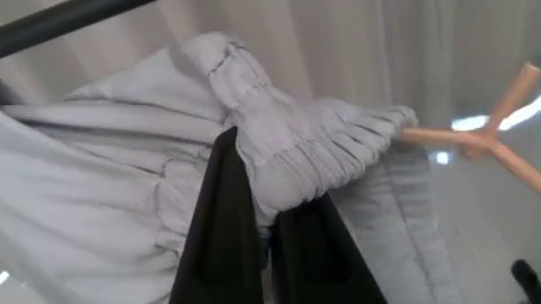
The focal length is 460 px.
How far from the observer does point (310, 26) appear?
1183 millimetres

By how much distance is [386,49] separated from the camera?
1204 millimetres

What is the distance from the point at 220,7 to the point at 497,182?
96.0 centimetres

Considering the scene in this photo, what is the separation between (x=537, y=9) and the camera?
1262 mm

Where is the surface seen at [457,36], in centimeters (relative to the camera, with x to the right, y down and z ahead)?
(47.4, -29.6, 123.4)

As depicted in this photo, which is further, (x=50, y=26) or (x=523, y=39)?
(x=523, y=39)

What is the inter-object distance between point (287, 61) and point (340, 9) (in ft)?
0.643

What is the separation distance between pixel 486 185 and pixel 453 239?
0.724 feet

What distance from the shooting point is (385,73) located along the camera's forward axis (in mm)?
1256

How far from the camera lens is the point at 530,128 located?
1529mm

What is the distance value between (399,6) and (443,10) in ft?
0.357

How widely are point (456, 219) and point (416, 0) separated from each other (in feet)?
2.087

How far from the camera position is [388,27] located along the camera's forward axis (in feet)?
3.856

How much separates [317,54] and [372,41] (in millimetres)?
144

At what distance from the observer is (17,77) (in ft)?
3.486

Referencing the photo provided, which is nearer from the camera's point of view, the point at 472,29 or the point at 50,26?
the point at 50,26

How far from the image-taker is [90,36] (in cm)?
107.0

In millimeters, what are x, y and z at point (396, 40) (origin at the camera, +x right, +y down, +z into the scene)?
(316, -283, 1210)

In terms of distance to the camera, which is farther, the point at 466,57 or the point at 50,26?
the point at 466,57

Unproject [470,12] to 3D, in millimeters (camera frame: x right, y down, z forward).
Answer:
(495, -350, 1211)

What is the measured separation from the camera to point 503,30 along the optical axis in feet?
4.211
